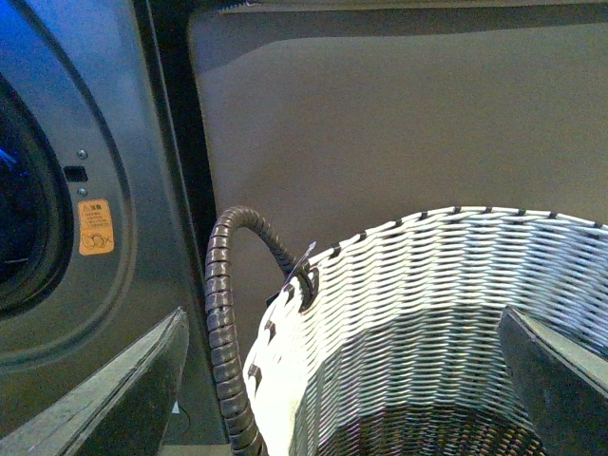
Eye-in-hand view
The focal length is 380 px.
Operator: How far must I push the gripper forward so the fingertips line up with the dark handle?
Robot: 14 mm
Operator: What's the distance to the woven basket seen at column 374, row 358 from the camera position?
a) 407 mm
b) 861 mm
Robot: a
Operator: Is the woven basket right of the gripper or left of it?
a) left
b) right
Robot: b
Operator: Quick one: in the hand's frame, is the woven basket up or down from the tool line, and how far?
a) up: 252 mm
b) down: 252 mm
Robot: b
